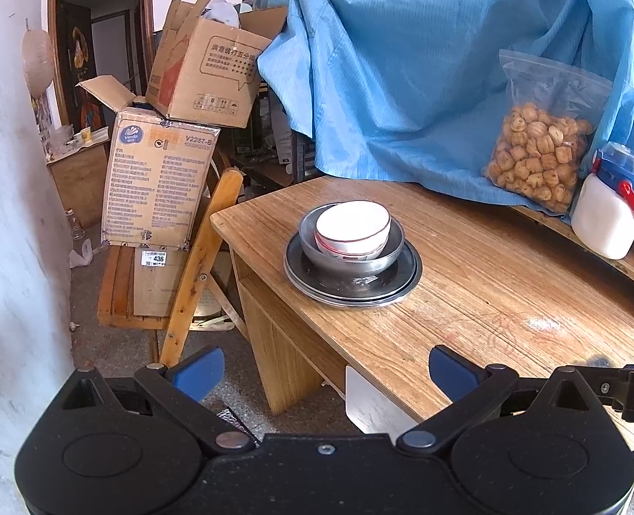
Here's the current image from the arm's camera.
how far is it point (x=90, y=221) to point (x=578, y=349)
Answer in centimeters. 268.2
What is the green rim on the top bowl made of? The rim of the top bowl is red, not green, and its material isn't clear.
I'd like the distance from the camera to the point located at (x=195, y=267). Answer in centimeters. 67.7
How distant is the point located at (x=357, y=267) from the point located at (x=195, y=267) (centimeters)? 46.3
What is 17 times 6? 102
How far from the camera would you say the point located at (x=357, y=267) is (centimeters)? 33.8
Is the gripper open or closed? Open
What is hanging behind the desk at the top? A blue cloth or sheet
